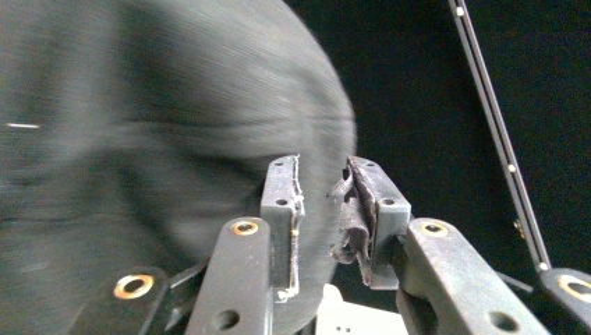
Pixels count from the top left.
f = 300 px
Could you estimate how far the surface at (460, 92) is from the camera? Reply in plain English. The distance from the camera to the surface at (460, 92) is 98.9 centimetres.
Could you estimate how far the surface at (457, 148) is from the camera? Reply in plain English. The distance from the camera to the surface at (457, 148) is 103.0 centimetres.
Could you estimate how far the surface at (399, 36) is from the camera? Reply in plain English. The distance from the camera to the surface at (399, 36) is 103.6 centimetres.
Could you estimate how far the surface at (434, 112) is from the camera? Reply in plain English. The distance from the camera to the surface at (434, 112) is 103.9 centimetres.
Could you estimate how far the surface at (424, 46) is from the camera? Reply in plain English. The distance from the camera to the surface at (424, 46) is 100.8 centimetres.
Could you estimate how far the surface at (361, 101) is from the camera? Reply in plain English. The distance from the camera to the surface at (361, 101) is 113.8 centimetres.
